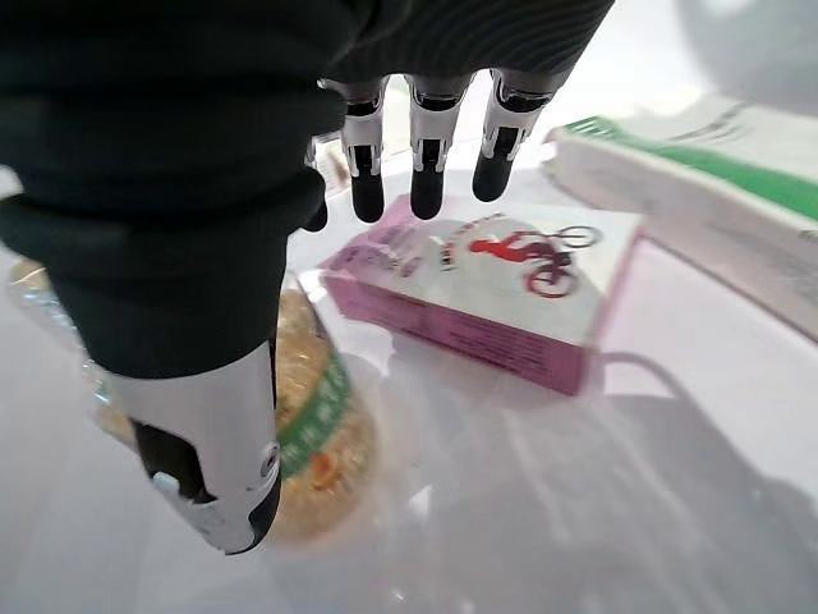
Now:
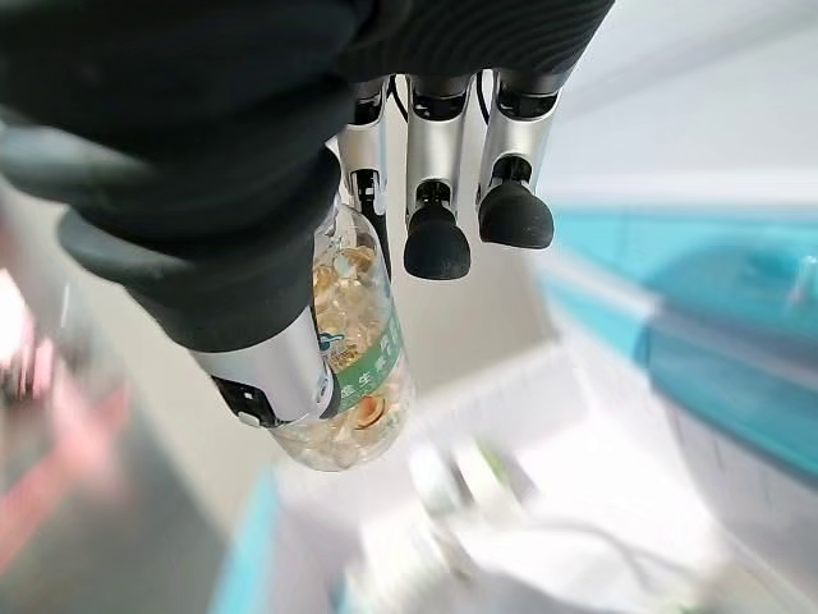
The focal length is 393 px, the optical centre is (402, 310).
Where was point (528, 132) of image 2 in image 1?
moved
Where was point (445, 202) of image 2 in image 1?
moved
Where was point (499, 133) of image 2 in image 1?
moved
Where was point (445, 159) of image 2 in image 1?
moved
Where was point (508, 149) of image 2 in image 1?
moved
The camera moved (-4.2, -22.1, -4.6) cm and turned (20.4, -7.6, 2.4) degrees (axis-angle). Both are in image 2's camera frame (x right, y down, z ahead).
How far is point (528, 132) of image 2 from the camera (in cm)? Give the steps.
Same point in image 1: it moved, so can't triangulate
Depth: about 11.3 cm
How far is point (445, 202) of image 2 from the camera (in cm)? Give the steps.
Same point in image 1: it moved, so can't triangulate
Depth: about 13.3 cm
